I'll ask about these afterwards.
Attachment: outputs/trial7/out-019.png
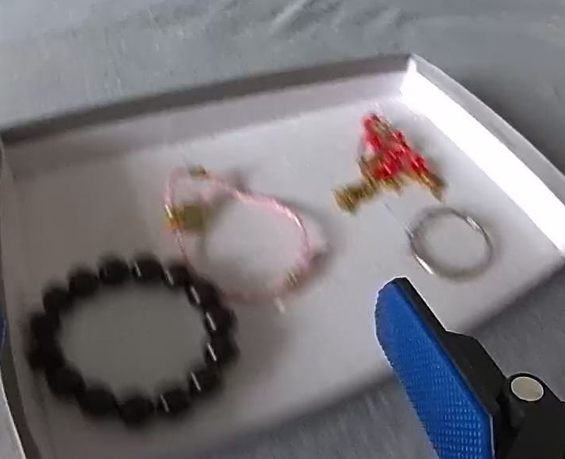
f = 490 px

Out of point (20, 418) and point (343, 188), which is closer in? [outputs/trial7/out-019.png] Point (20, 418) is in front.
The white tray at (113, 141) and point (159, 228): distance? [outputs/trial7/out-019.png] Around 2.6 in, point to point.
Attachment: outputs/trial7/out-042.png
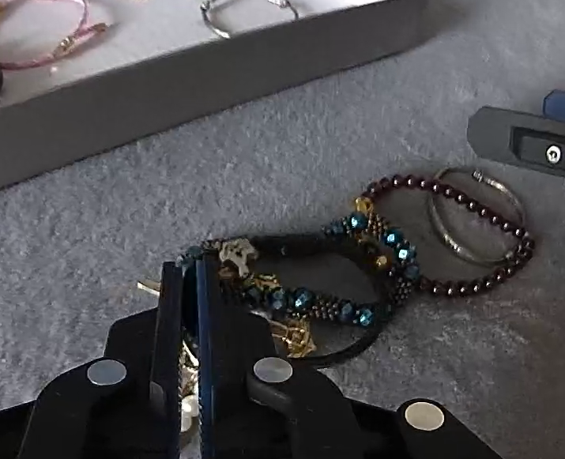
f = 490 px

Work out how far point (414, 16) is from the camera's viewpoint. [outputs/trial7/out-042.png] Approximately 8.7 in.
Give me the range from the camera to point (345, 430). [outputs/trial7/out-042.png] It's 2.7 in away.
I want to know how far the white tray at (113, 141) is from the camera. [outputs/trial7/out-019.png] It's 10.4 in away.
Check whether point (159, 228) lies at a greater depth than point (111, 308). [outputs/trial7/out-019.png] yes
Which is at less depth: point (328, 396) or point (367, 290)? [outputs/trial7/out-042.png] Looks like point (328, 396).
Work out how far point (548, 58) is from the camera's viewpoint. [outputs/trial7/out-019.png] It's roughly 18.8 in from the lens.
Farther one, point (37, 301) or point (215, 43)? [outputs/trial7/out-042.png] That's point (215, 43).
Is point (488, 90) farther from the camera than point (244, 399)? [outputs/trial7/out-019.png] yes
